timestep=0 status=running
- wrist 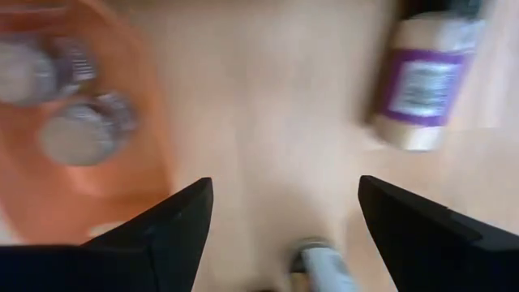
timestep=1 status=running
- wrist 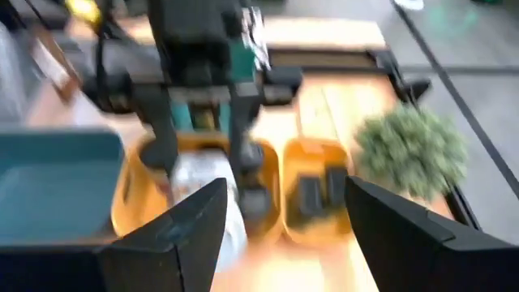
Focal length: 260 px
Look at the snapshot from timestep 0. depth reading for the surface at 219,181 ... 237 millimetres
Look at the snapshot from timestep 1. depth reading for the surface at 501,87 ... 1894 millimetres
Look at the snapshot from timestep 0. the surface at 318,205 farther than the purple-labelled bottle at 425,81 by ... 79 millimetres
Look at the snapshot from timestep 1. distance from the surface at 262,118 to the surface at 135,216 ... 269 millimetres
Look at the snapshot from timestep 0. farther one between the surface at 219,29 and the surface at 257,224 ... The surface at 257,224
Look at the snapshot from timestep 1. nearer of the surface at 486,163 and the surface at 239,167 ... The surface at 239,167
